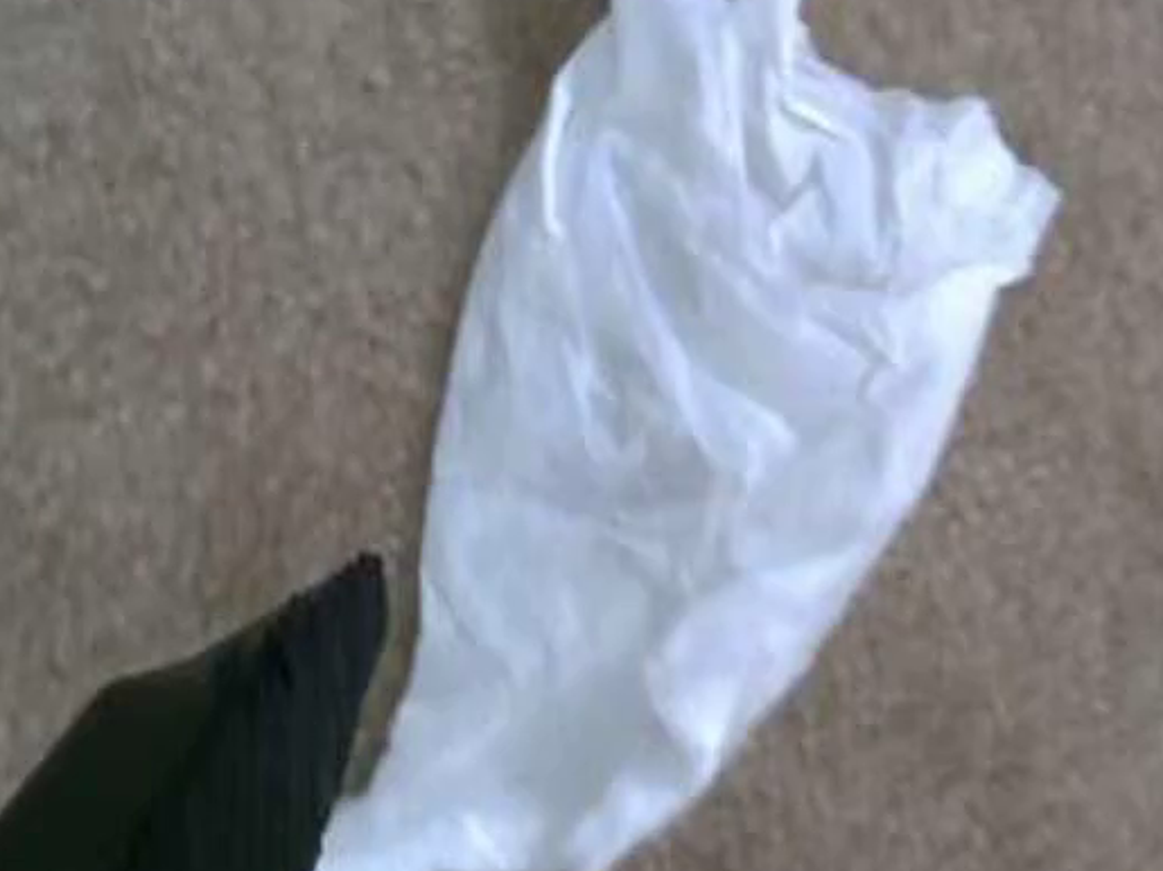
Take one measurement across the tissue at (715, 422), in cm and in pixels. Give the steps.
Physical size ≈ 7.3 cm
Opposite edges: (457, 335), (924, 493)
Size in pixels = √((924 − 457)² + (493 − 335)²) = 493 px
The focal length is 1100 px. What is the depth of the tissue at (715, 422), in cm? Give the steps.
Distance = focal length × physical size ÷ size in pixels = 1100 × 7.3 ÷ 493 = 16.3 cm
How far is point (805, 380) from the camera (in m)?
0.161
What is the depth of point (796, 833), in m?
0.168
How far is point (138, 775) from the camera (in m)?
0.084
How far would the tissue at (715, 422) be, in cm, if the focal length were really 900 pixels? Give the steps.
Distance = focal length × physical size ÷ size in pixels = 900 × 7.3 ÷ 493 = 13.3 cm
